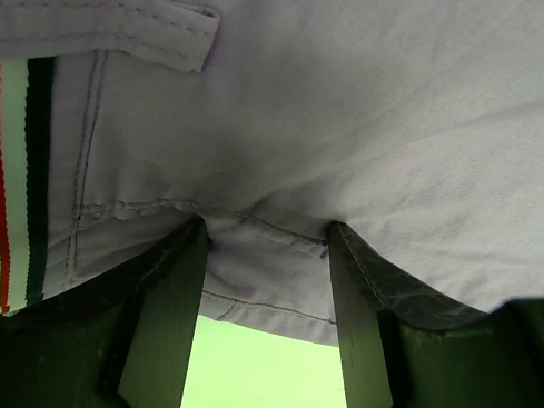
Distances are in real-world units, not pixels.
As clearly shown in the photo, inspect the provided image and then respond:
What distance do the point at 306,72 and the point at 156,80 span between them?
0.145ft

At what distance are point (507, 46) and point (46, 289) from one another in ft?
0.579

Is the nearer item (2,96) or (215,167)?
(2,96)

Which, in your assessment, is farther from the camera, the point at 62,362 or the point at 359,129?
the point at 359,129

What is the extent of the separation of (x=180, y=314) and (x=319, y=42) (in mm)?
85

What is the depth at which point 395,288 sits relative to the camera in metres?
0.087

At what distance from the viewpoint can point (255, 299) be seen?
0.578 feet

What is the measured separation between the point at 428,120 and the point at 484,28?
1.25 inches

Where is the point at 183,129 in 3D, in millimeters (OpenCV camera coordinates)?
(-27, -23, 135)

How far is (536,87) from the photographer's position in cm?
13.8

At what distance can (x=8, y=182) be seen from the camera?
5.22 inches

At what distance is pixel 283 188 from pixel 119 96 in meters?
0.061

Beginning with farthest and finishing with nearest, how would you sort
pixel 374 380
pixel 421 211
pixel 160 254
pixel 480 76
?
pixel 421 211, pixel 480 76, pixel 160 254, pixel 374 380

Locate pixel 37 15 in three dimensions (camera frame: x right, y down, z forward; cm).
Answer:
(-5.7, -4.6, 10.5)

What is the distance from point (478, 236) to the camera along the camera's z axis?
172 mm

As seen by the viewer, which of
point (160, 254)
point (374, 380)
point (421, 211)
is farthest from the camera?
point (421, 211)

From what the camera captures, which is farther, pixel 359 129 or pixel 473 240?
pixel 473 240

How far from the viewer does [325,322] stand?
7.37 inches

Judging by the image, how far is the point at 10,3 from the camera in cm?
10.1

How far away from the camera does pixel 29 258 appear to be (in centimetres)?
15.1

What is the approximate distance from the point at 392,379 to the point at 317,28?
0.095 m

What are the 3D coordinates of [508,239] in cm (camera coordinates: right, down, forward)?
(9.6, 1.4, 17.5)

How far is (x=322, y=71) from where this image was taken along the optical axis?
130 mm
